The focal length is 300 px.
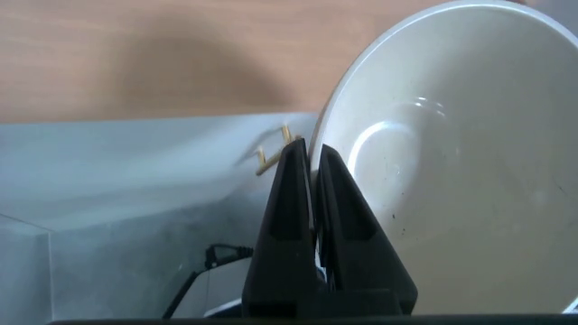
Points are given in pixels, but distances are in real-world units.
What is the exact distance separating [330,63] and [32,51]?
205mm

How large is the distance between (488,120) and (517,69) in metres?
0.028

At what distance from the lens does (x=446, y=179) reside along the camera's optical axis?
16.4 cm

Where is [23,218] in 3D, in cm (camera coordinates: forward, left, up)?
(47.5, 43.5, -8.7)

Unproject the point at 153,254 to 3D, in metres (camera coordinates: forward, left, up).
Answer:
(0.841, 0.391, -0.254)

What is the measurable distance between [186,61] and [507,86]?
0.187 m

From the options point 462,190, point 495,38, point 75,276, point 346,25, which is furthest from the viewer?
point 75,276

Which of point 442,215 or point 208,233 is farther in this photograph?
point 208,233

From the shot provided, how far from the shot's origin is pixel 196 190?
0.598 metres

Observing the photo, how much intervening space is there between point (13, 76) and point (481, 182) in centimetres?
25.5

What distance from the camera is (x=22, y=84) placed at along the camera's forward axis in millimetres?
152

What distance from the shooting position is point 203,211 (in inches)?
36.87

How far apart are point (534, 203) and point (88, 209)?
0.618m

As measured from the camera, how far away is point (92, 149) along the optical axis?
0.822 feet

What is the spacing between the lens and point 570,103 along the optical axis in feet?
0.422

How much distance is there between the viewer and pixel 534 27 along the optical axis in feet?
0.384

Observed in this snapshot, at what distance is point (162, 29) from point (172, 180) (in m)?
0.301

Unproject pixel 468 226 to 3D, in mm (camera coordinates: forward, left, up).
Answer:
(158, -97, -32)

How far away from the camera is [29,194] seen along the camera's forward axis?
0.349 metres

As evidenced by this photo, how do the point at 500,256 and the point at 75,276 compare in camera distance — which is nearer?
the point at 500,256

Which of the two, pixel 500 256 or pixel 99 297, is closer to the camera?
pixel 500 256

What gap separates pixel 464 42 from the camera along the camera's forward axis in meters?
0.130

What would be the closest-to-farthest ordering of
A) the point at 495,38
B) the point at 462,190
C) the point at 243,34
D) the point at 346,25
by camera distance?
the point at 495,38 < the point at 462,190 < the point at 243,34 < the point at 346,25
